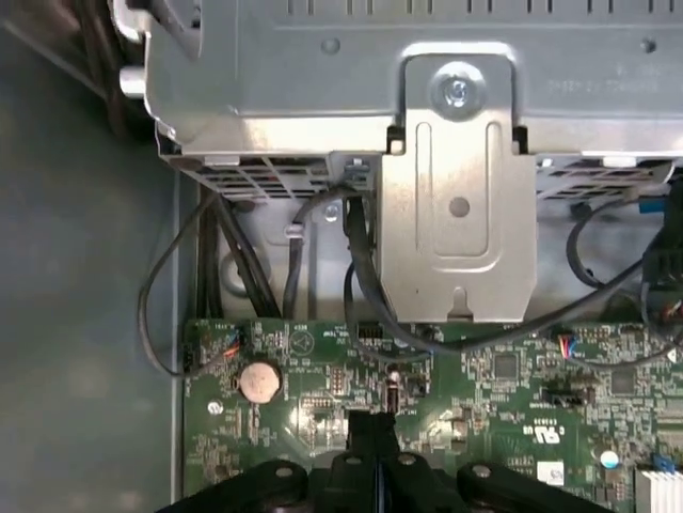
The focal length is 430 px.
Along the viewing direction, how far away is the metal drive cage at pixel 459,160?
13.2 cm
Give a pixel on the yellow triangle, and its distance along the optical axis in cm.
No yellow triangle in this image
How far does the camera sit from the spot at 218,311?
22.8 cm
